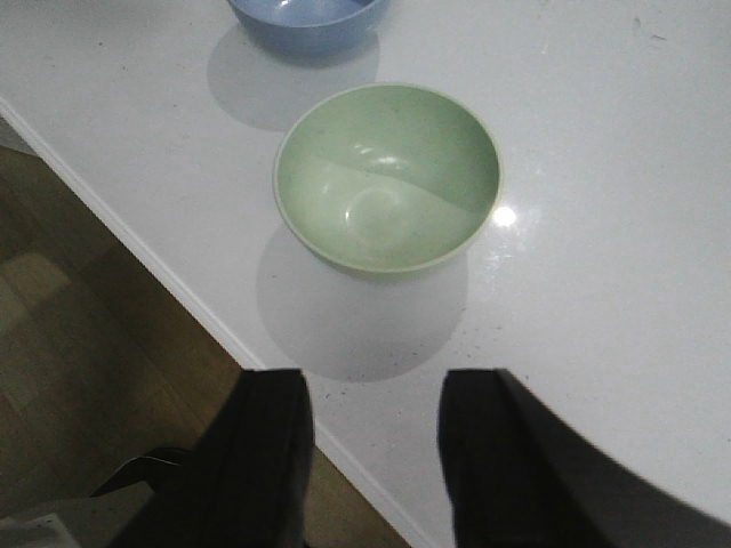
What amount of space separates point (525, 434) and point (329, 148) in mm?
304

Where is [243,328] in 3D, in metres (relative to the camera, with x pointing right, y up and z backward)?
(-0.075, -0.043, -0.359)

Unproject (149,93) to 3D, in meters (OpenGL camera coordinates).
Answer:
(-0.170, 0.134, -0.454)

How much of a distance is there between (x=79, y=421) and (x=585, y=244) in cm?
110.5

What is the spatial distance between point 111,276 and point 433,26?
1050mm

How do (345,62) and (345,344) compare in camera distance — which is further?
(345,62)

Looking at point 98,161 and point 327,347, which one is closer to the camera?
point 327,347

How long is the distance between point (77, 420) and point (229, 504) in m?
1.25

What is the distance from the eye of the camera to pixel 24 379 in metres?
1.19

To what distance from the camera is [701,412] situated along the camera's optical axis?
0.33 m

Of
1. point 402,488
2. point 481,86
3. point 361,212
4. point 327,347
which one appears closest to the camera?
point 402,488

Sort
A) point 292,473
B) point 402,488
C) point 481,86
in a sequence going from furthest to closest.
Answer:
1. point 481,86
2. point 402,488
3. point 292,473

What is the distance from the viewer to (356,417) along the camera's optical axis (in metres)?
0.33

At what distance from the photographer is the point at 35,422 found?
1.15 metres

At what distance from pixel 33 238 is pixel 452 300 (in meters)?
1.29

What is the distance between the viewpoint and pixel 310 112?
0.35 meters

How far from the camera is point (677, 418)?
1.081 ft

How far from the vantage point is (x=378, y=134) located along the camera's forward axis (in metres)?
0.38

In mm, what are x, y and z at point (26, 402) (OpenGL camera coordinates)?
(-691, -292, -1171)

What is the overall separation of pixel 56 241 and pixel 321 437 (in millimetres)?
1235

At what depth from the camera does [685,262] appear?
378 millimetres

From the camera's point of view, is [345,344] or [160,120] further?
[160,120]

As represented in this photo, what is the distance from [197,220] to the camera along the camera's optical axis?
1.302ft
